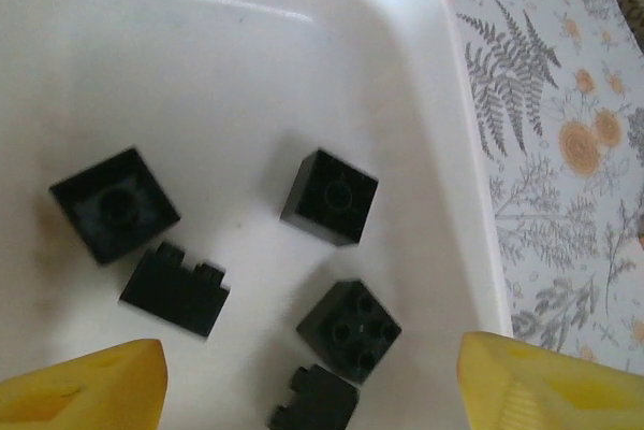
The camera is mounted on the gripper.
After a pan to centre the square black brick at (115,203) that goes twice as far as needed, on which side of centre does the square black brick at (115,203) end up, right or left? right
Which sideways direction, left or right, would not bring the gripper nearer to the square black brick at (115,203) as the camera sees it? right
